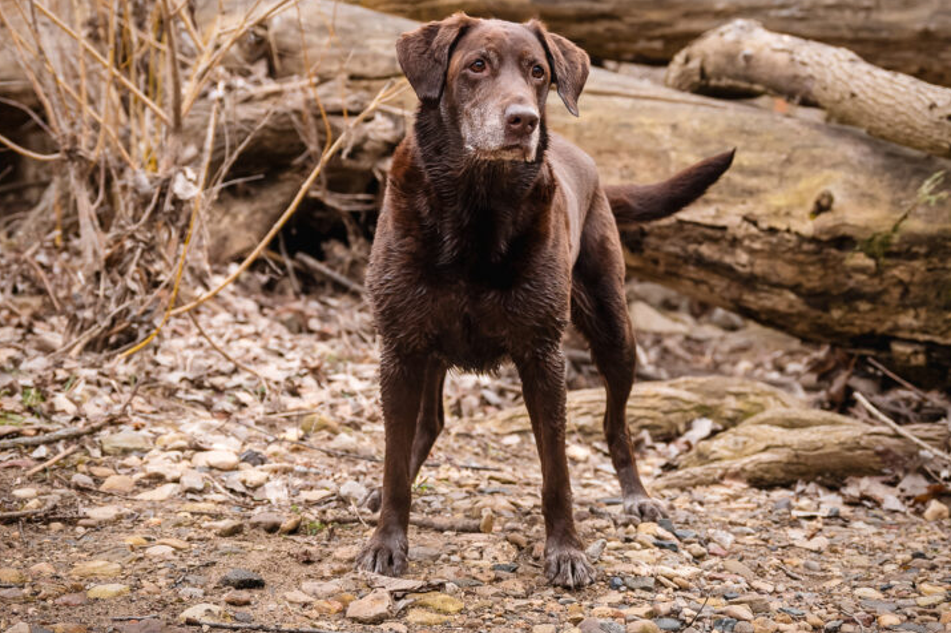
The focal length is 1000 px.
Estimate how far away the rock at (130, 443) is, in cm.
387.3
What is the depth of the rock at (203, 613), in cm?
269.5
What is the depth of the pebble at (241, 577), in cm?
292.6
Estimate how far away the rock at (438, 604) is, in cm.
295.3
